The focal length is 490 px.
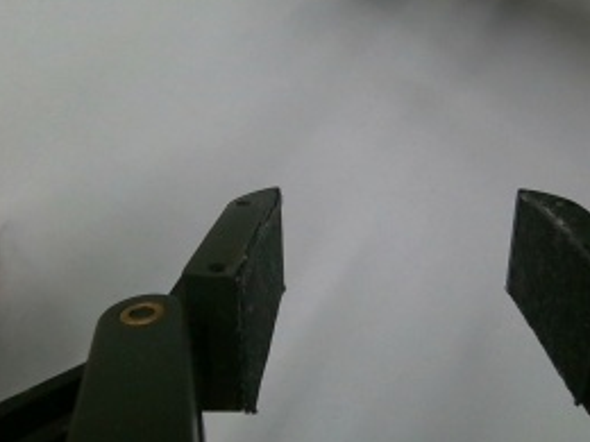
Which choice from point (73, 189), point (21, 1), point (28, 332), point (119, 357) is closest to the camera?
point (119, 357)

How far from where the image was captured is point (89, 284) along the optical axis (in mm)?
171

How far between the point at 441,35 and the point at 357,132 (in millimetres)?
76

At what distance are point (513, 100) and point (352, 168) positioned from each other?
91 millimetres

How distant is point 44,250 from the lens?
0.571ft

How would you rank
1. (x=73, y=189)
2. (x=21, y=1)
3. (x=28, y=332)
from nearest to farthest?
1. (x=28, y=332)
2. (x=73, y=189)
3. (x=21, y=1)

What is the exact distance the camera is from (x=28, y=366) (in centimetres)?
15.8

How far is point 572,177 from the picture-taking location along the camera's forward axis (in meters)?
0.210

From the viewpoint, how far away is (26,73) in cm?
20.1

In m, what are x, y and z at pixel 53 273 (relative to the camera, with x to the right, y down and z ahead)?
(-0.079, 0.017, 0.171)

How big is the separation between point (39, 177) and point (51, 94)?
3.6 cm

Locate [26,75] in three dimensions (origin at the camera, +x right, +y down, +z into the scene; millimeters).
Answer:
(-102, -56, 201)

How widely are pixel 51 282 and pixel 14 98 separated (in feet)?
0.248

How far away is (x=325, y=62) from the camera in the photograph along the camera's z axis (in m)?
0.219

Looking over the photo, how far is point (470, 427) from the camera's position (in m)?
0.164

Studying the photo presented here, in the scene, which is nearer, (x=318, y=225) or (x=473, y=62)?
(x=318, y=225)

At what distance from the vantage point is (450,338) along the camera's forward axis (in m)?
0.175

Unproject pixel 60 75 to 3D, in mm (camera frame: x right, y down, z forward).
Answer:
(-91, -57, 202)

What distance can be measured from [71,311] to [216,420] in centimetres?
5.8

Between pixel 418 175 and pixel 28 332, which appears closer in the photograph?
pixel 28 332

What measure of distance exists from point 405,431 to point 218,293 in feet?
0.380

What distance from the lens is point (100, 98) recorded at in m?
0.200

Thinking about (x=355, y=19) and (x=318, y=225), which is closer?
(x=318, y=225)
